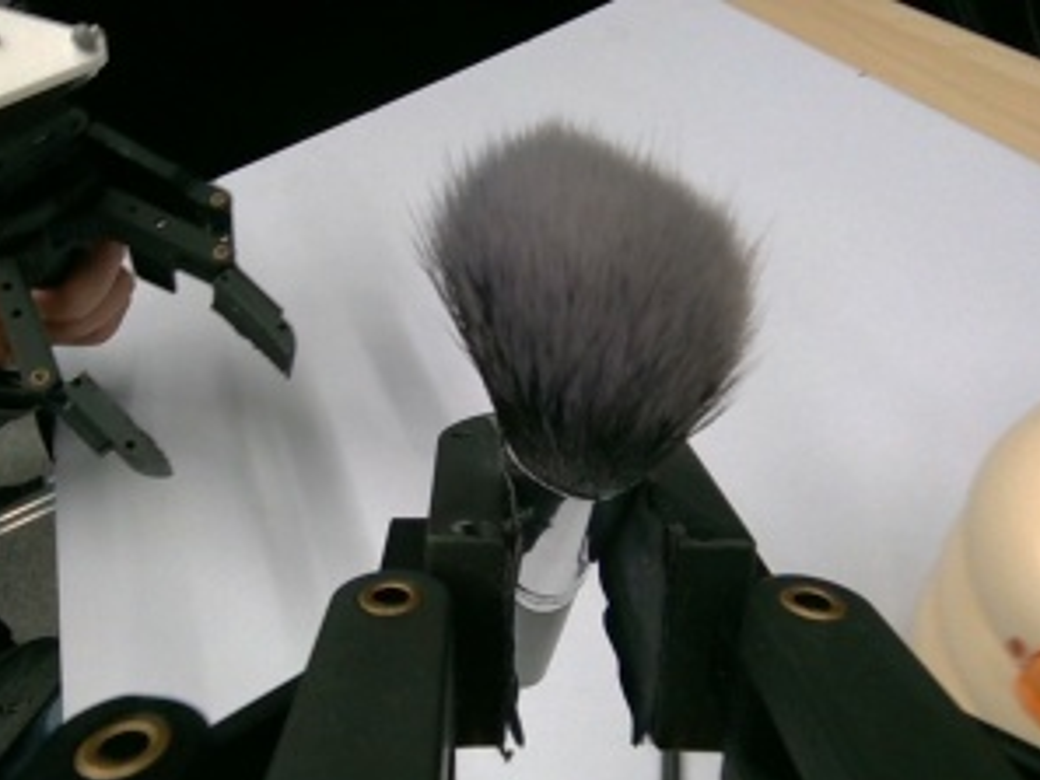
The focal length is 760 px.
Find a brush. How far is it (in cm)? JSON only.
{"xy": [586, 257], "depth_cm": 6.7}
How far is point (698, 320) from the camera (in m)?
0.07
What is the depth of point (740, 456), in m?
0.30
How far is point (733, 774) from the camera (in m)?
0.07
